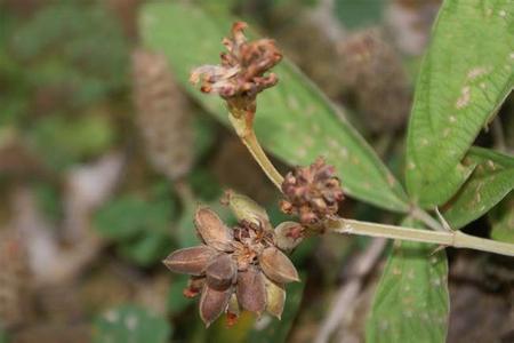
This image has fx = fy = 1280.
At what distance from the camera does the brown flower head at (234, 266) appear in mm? Close to 210 mm.
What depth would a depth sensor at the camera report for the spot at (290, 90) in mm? The camera is 276 mm from the spot at (290, 90).
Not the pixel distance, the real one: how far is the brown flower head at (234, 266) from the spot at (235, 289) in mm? Somewhere around 4 mm.
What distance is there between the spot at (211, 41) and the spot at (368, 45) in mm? Roughly 37 mm.
